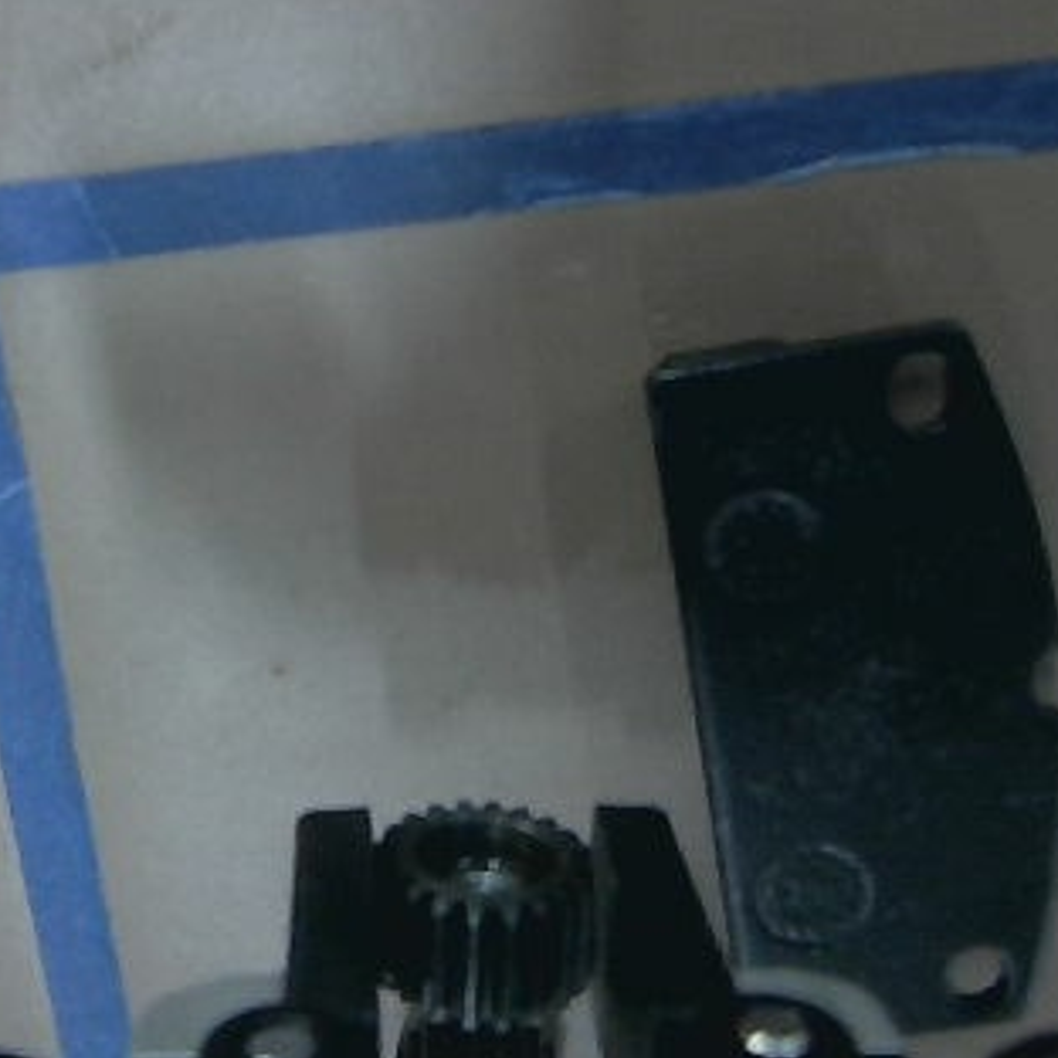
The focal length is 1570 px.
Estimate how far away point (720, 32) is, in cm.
16.8
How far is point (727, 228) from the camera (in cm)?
17.4
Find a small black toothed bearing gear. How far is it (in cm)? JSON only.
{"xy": [490, 947], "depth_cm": 15.8}
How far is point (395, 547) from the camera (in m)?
0.187
